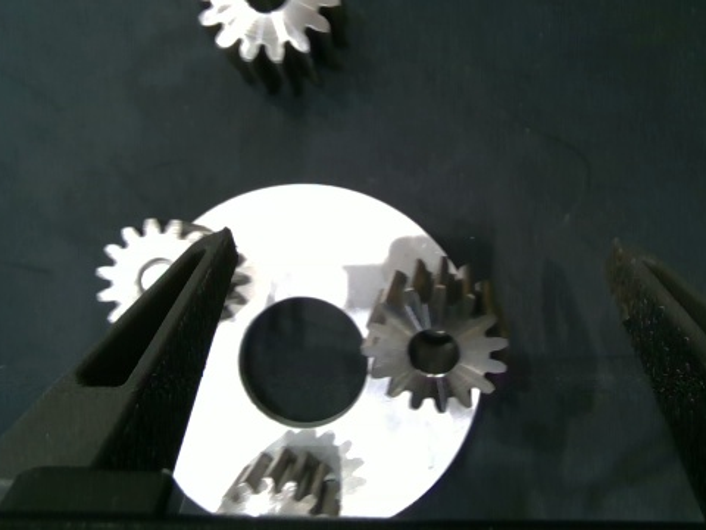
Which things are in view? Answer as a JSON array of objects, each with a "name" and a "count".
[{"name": "silver metal gear", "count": 4}, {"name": "round metal disc with a central hole", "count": 1}, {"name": "black gripper finger", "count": 2}, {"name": "dark surface", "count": 1}]
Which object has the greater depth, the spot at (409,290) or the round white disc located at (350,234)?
The round white disc located at (350,234)
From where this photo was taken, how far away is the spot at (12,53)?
202 mm
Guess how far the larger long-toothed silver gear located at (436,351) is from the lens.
142 mm
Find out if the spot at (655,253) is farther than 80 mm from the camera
Yes
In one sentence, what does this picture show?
A robot gripper's two black fingers are over a dark surface holding a shiny round disc with a central hole and several silver metal gears on and around it.
